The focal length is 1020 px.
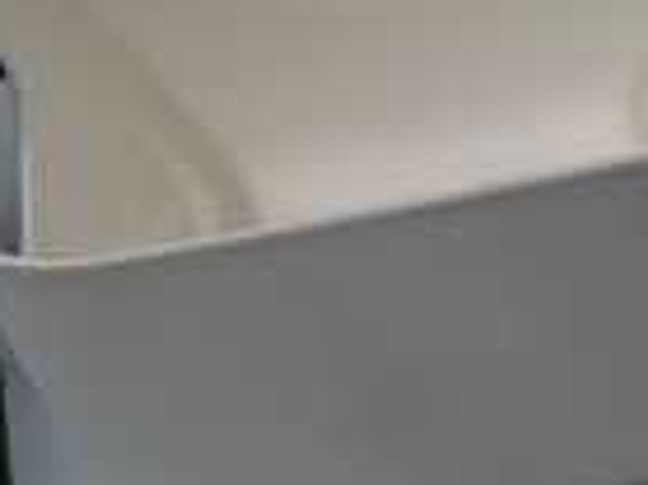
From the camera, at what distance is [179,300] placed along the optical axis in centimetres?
18.8

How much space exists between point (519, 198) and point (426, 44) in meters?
0.206

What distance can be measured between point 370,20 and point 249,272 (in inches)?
8.07

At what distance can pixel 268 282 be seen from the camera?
0.188 meters

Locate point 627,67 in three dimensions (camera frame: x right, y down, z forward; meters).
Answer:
(0.122, -0.070, 0.403)

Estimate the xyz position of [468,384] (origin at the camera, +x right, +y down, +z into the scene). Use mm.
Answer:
(34, 33, 230)

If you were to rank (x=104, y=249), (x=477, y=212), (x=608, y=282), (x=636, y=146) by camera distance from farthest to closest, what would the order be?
(x=636, y=146)
(x=104, y=249)
(x=608, y=282)
(x=477, y=212)

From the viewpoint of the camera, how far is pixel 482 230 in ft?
0.623

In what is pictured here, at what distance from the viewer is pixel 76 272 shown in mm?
178

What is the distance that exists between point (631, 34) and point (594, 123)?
0.037 metres

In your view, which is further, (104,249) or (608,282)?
(104,249)

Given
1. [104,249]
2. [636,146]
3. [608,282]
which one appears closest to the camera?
[608,282]

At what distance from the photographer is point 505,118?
40.5 centimetres

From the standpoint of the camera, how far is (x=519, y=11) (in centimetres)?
37.8

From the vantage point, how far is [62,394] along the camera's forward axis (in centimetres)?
21.9

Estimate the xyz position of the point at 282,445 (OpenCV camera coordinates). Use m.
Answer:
(-0.009, 0.047, 0.236)

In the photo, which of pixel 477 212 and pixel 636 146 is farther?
pixel 636 146

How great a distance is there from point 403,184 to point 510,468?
0.158 metres

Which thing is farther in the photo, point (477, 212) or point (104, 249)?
point (104, 249)

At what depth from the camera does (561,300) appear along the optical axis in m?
0.212

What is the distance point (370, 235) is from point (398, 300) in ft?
0.072

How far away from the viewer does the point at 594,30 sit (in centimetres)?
38.9

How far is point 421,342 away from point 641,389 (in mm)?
69
